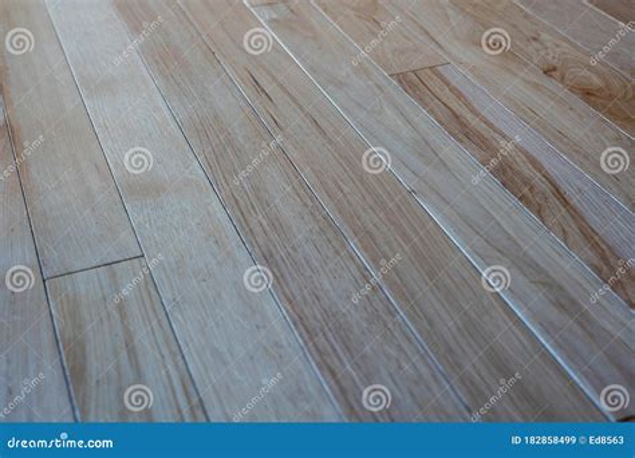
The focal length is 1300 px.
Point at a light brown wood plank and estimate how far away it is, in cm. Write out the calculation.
Position in the image: (122, 347)
Opposite edges: (82, 272), (161, 421)
Span in pixels = √((161 − 82)² + (421 − 272)²) = 169 px
Real span ≈ 11.5 cm
Depth = focal length × real span / span in pixels = 1300 × 11.5 / 169 = 88.5 cm
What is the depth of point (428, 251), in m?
0.975
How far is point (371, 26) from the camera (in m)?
1.301
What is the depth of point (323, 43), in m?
1.263
